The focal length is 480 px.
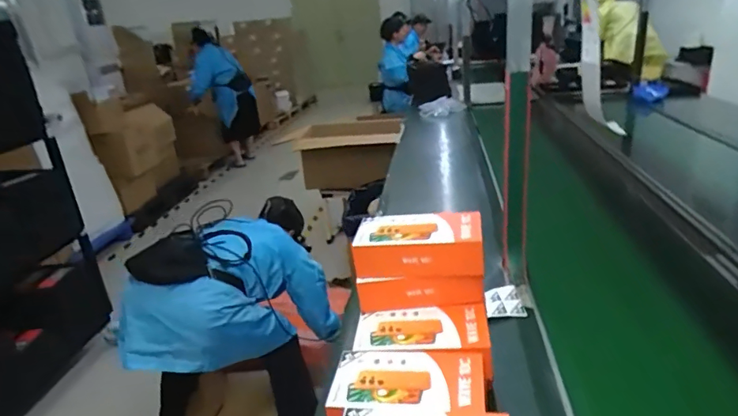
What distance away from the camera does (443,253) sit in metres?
0.68

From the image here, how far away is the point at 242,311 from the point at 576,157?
1.44 m

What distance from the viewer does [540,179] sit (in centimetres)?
203.9

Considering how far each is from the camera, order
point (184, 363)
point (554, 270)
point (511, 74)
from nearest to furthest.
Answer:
1. point (511, 74)
2. point (184, 363)
3. point (554, 270)

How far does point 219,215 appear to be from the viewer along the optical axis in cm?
143.1

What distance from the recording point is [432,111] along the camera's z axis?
9.214ft

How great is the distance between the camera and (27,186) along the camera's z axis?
1.76 m

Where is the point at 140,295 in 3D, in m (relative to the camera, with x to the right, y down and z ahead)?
(-0.594, 0.227, 1.239)

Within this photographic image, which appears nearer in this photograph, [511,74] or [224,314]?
[511,74]

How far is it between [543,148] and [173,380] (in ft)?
5.61

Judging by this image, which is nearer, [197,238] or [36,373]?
[197,238]

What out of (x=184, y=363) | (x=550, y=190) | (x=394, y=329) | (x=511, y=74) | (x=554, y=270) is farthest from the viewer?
(x=550, y=190)

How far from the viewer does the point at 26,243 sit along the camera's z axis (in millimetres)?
1779

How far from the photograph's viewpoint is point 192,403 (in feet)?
5.58

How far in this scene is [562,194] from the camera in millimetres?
1991

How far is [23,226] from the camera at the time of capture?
5.789 feet

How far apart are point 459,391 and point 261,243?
3.289ft

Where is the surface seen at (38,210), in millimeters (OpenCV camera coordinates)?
(-1233, 10, 1780)

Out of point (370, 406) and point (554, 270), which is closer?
point (370, 406)

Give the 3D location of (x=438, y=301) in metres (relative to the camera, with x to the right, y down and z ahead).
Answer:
(0.104, 0.141, 0.717)

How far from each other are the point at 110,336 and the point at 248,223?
1.10 meters

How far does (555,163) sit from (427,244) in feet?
4.92

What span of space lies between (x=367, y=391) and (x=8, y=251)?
5.829 ft
